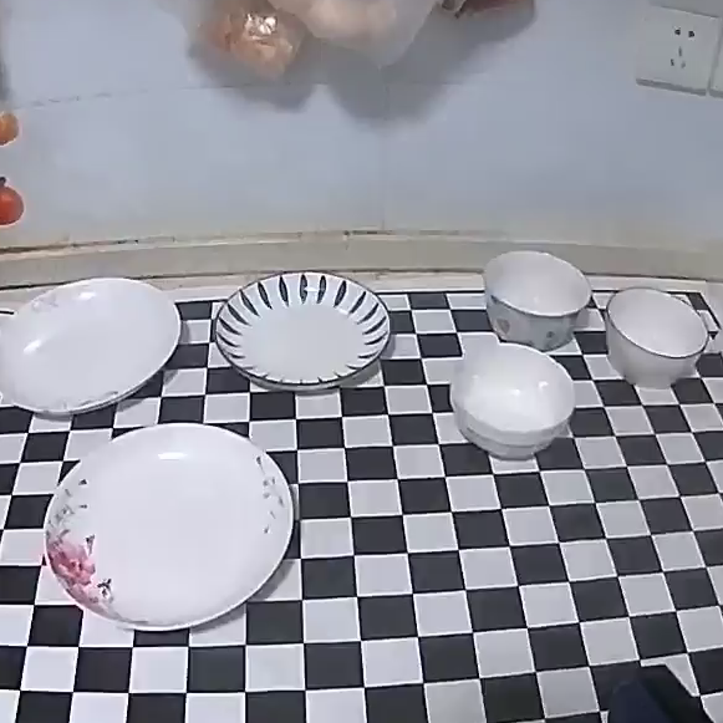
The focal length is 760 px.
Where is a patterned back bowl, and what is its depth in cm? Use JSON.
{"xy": [538, 298], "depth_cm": 72.1}
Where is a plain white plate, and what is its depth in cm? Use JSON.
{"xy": [83, 345], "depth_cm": 75.8}
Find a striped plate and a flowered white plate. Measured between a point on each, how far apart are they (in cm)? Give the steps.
Striped plate: pixel (304, 332), depth ~ 75.7 cm
Flowered white plate: pixel (171, 525), depth ~ 59.4 cm
Offset across the image ~ 20.6 cm
Depth offset = 75.7 - 59.4 = 16.3 cm
Distance = sqrt(offset across the image**2 + depth offset**2) = sqrt(20.6**2 + 16.3**2) = 26.3 cm
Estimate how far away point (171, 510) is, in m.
0.602
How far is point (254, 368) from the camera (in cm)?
71.7
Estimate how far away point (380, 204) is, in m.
0.771
